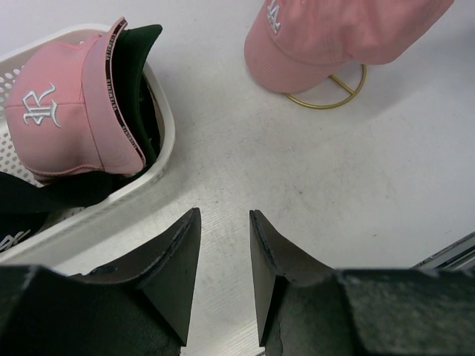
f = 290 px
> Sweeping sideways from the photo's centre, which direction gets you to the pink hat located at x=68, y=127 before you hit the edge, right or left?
Left.
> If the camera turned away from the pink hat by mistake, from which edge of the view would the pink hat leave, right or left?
Left.
